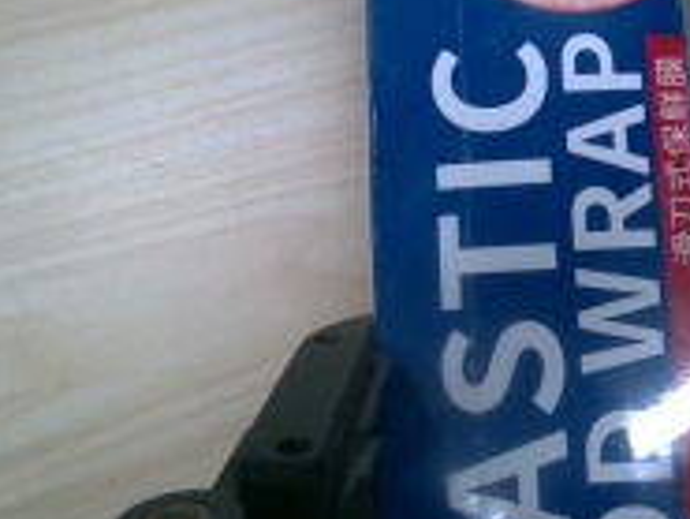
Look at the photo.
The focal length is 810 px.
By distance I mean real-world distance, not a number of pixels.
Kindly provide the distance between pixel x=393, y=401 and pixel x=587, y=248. About 2.9 cm.
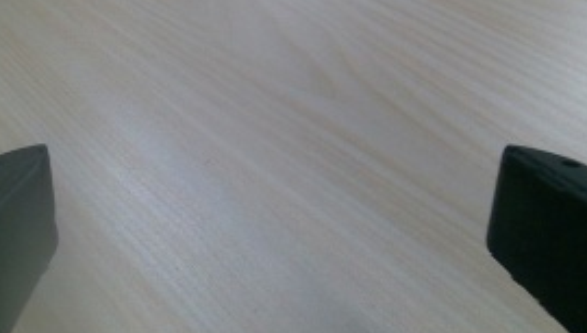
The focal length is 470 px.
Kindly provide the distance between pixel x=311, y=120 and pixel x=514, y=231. About 10.5 cm.
